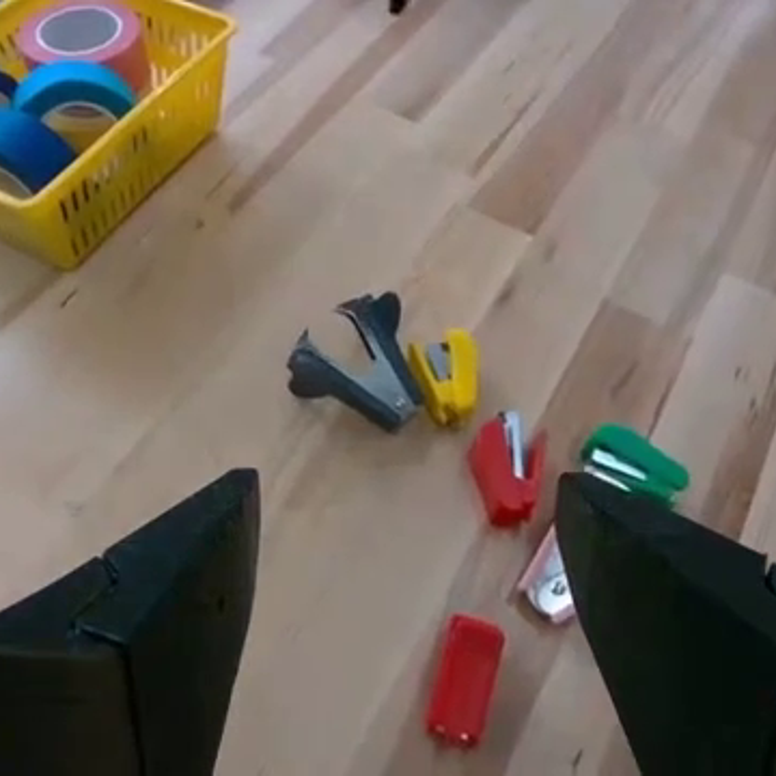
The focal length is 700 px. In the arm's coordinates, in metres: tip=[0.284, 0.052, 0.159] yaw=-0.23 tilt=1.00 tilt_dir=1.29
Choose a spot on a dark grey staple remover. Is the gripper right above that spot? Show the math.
Dark grey staple remover: at (389, 393)
Going straight down, the gripper lands at: (347, 730)
Gap right in the image ≈ 0.015 m
Gap up in the image ≈ 0.121 m
Image right, in the arm's axes = (cos(yaw), sin(yaw)) = (cos(-0.23), sin(-0.23)) = (0.974, -0.228)
Image up, in the arm's axes = (-sin(yaw), cos(yaw)) = (0.228, 0.974)
Move = gap right * image right + gap up * image up = 0.015 * (0.974, -0.228) + 0.121 * (0.228, 0.974) = (0.042, 0.114) m
New position = tip + move = (0.284, 0.052) + (0.042, 0.114) = (0.326, 0.166) m
Distance to move = sqrt(0.042^2 + 0.114^2) = 0.121 m
Lined up (within 0.02 m)? 0.121 >= 0.02, so no
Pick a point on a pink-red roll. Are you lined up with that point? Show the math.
Pink-red roll: at (80, 33)
Going straight down, the gripper lands at: (347, 730)
Gap right in the image ≈ -0.137 m
Gap up in the image ≈ 0.299 m
Image right, in the arm's axes = (cos(yaw), sin(yaw)) = (cos(-0.23), sin(-0.23)) = (0.974, -0.228)
Image up, in the arm's axes = (-sin(yaw), cos(yaw)) = (0.228, 0.974)
Move = gap right * image right + gap up * image up = -0.137 * (0.974, -0.228) + 0.299 * (0.228, 0.974) = (-0.065, 0.322) m
New position = tip + move = (0.284, 0.052) + (-0.065, 0.322) = (0.219, 0.374) m
Distance to move = sqrt((-0.065)^2 + 0.322^2) = 0.328 m
Lined up (within 0.02 m)? 0.328 >= 0.02, so no
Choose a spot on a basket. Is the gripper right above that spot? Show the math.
Basket: at (63, 160)
Going straight down, the gripper lands at: (347, 730)
Gap right in the image ≈ -0.125 m
Gap up in the image ≈ 0.207 m
Image right, in the arm's axes = (cos(yaw), sin(yaw)) = (cos(-0.23), sin(-0.23)) = (0.974, -0.228)
Image up, in the arm's axes = (-sin(yaw), cos(yaw)) = (0.228, 0.974)
Move = gap right * image right + gap up * image up = -0.125 * (0.974, -0.228) + 0.207 * (0.228, 0.974) = (-0.075, 0.230) m
New position = tip + move = (0.284, 0.052) + (-0.075, 0.230) = (0.209, 0.282) m
Distance to move = sqrt((-0.075)^2 + 0.230^2) = 0.242 m
Lined up (within 0.02 m)? 0.242 >= 0.02, so no
